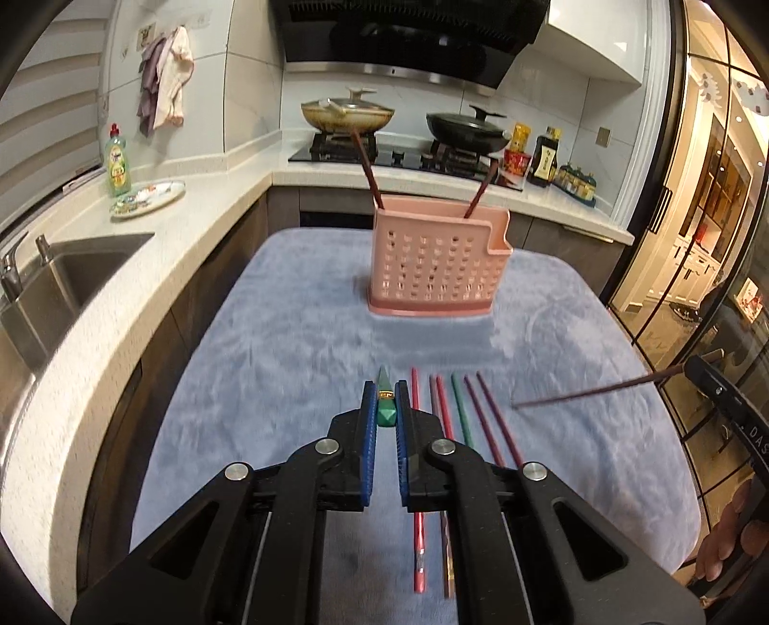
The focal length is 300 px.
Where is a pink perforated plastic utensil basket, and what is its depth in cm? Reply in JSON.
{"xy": [436, 263], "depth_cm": 35.8}
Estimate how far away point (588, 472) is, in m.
0.23
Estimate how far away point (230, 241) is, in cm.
52.8
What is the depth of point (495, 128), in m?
0.82
